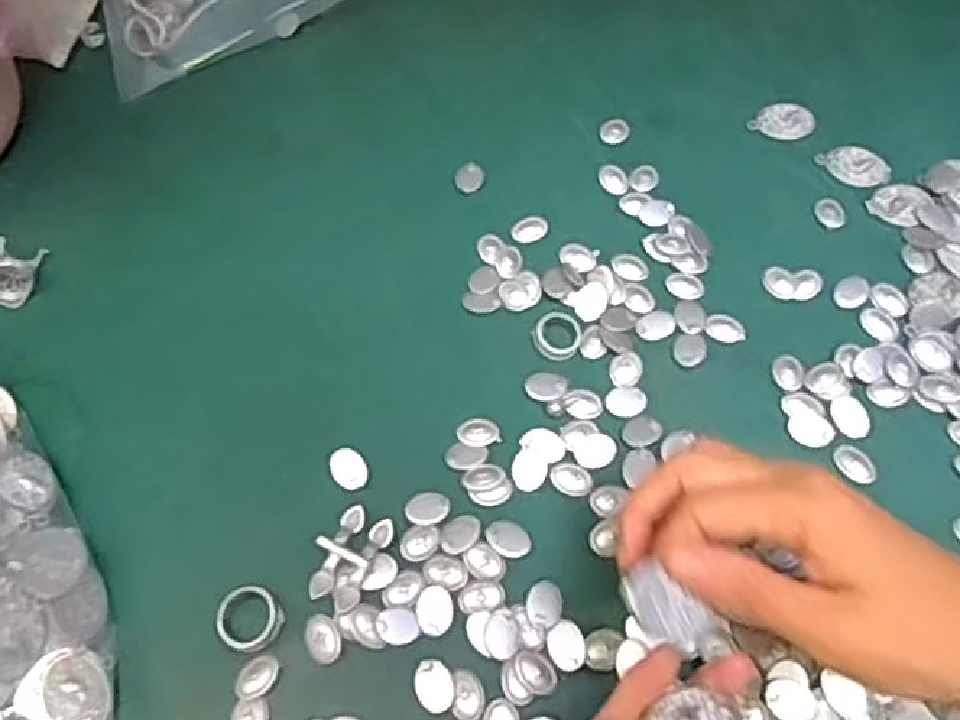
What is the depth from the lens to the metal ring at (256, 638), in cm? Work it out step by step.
Edges: (249, 584), (248, 655)
Physical span across the view ≈ 3.0 cm
Span in pixels = sqrt((249 - 248)^2 + (655 - 584)^2) = 71 px
Focal length ≈ 880 px
Depth = focal length * physical span / span in pixels = 880 * 3.0 / 71 = 37.2 cm
